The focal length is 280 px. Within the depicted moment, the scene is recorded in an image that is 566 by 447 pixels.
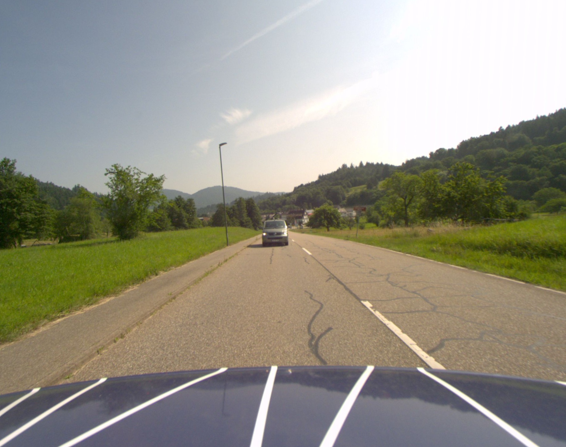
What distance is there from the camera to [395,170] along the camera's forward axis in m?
47.9

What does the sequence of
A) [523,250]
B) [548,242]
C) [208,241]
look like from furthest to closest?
[208,241] → [523,250] → [548,242]

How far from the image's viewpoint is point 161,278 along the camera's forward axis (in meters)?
8.82

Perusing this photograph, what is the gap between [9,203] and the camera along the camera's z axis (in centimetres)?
4424

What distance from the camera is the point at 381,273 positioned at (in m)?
8.68

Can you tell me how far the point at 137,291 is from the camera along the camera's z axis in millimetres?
7164

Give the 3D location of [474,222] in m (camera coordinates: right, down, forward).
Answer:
(21.91, -0.16, 33.35)

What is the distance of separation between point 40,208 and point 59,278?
174 ft

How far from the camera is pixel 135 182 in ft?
72.3

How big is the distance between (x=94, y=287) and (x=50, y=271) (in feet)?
13.8

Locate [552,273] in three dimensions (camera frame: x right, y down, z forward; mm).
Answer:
(6748, 1249, 7342)

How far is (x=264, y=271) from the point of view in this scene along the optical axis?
31.8 ft

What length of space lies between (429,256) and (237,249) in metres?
11.5

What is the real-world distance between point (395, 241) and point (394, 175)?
34687 millimetres

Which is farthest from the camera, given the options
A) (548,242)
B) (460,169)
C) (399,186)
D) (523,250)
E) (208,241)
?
(399,186)

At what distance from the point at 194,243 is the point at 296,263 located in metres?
10.0

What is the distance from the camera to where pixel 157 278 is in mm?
8616

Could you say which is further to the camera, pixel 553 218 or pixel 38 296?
pixel 553 218

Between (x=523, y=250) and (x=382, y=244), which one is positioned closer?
(x=523, y=250)

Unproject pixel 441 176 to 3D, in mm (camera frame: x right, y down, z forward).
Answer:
(23896, -7113, 43890)

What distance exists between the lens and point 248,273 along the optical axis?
376 inches

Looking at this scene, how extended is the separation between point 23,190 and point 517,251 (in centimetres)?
5740

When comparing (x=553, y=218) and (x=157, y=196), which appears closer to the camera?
(x=553, y=218)
